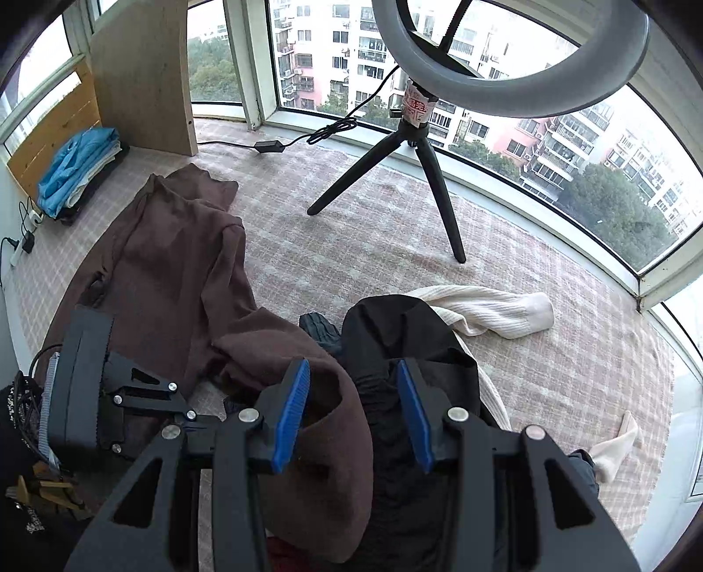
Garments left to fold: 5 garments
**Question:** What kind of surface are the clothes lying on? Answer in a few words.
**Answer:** A checked fabric covering

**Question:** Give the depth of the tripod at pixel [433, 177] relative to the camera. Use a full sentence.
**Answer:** The camera is separated from the tripod at pixel [433, 177] by 26.1 cm.

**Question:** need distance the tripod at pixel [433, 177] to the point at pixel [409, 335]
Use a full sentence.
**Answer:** The distance separating the tripod at pixel [433, 177] and the point at pixel [409, 335] is roughly 16.7 cm.

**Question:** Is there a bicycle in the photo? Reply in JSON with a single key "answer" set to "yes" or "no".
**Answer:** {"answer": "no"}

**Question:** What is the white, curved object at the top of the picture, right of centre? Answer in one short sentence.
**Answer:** It is a ring light.

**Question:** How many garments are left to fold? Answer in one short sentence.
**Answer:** There are 5 garments left to fold.

